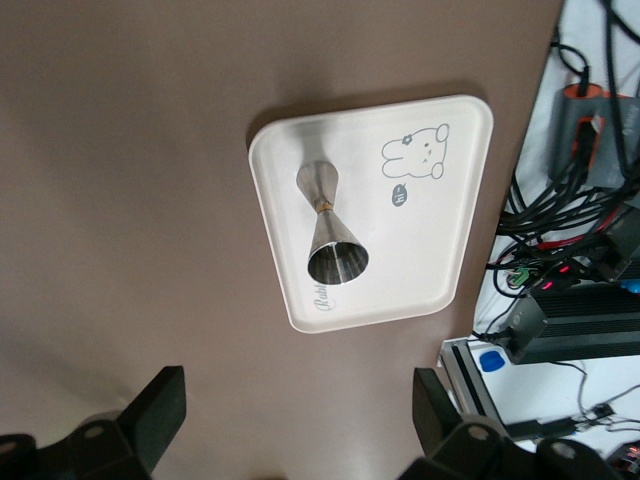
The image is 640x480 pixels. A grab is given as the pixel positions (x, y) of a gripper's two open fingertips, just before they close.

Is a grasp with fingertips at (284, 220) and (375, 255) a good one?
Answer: Yes

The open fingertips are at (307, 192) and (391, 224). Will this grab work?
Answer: No

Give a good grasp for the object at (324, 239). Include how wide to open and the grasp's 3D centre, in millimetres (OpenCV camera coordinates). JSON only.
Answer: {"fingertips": [[290, 246], [374, 228]], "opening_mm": 69, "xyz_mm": [7, -5, 314]}

